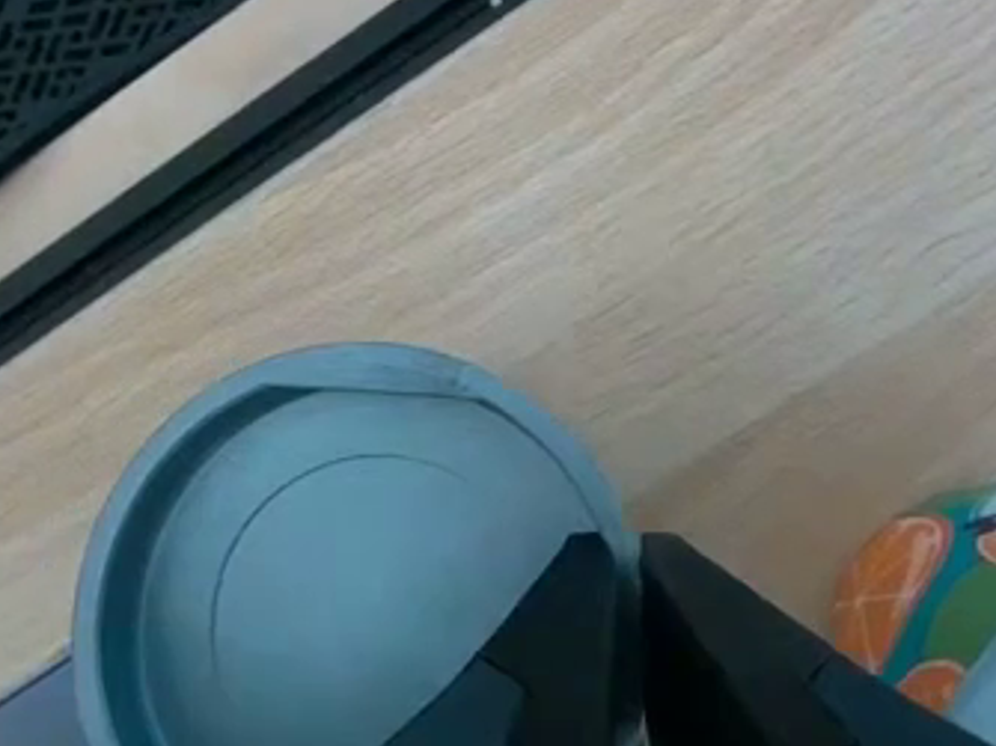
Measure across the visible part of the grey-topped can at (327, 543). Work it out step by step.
Physical size ≈ 6.4 cm
Edges: (80, 721), (528, 401)
Size in the image = √((528 - 80)² + (721 - 401)²) = 551 px
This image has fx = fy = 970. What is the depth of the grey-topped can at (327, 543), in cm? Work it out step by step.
Distance = focal length × physical size / size in the image = 970 × 6.4 / 551 = 11.3 cm
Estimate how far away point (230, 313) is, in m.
0.182
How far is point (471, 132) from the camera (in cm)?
17.6
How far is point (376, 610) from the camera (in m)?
0.115
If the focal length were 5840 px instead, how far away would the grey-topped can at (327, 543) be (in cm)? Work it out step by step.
Distance = focal length × physical size / size in the image = 5840 × 6.4 / 551 = 67.8 cm
